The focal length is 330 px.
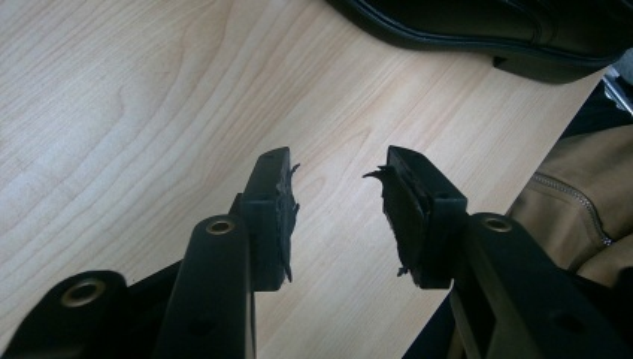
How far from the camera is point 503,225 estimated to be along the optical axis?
0.247ft

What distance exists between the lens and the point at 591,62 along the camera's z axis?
9.44 inches

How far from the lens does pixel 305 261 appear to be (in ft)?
0.71

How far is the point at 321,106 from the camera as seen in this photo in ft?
0.74

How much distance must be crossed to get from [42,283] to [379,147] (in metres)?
0.22

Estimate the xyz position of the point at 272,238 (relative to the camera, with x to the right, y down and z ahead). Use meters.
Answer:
(-0.011, 0.015, 0.083)

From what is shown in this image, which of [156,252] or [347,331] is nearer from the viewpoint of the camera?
[156,252]

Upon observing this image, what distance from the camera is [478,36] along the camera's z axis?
0.750ft

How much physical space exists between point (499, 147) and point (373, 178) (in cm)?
11.0

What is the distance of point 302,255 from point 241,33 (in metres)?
0.15

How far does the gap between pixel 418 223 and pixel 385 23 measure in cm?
18.4

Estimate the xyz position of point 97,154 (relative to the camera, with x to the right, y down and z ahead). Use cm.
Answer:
(-13.2, -1.5, 19.3)

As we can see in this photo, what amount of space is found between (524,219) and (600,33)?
149 mm

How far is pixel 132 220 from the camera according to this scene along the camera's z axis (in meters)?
0.20

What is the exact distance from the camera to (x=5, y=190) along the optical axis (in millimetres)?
182

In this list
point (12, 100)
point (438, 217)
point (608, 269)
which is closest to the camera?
point (438, 217)

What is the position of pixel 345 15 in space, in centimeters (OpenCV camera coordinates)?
(2.1, -11.8, 23.3)

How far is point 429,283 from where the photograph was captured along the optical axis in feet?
0.28

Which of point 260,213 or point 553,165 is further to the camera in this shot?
point 553,165

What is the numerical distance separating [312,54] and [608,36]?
0.21m

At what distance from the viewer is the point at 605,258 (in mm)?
260

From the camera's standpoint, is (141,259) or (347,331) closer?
(141,259)

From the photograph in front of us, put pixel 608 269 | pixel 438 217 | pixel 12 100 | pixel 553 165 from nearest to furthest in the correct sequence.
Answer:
1. pixel 438 217
2. pixel 12 100
3. pixel 608 269
4. pixel 553 165
